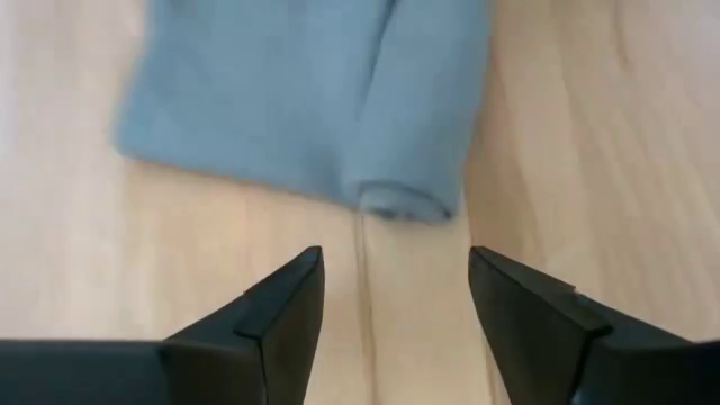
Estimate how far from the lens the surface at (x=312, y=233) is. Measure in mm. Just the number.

150

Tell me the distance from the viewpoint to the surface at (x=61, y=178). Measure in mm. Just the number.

162

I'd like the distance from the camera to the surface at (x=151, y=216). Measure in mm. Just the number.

156

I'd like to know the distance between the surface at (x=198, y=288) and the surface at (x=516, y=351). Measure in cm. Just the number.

12.4

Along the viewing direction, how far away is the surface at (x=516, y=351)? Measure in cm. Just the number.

7.9

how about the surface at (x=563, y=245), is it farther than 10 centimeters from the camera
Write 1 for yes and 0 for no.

1

